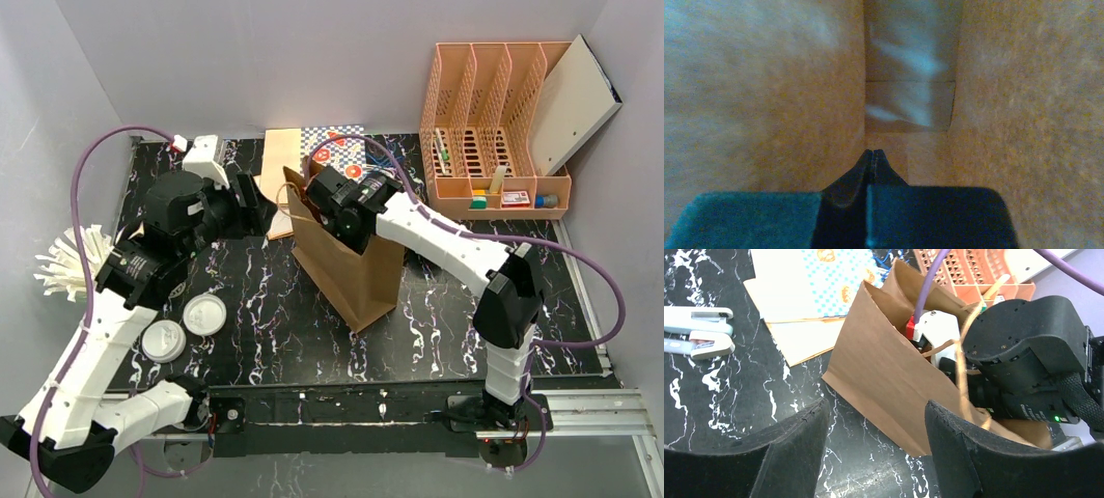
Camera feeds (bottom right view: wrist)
Q1. Is the fingertip distance to the pale stapler at 700,334 shorter than 20 cm?
A1. No.

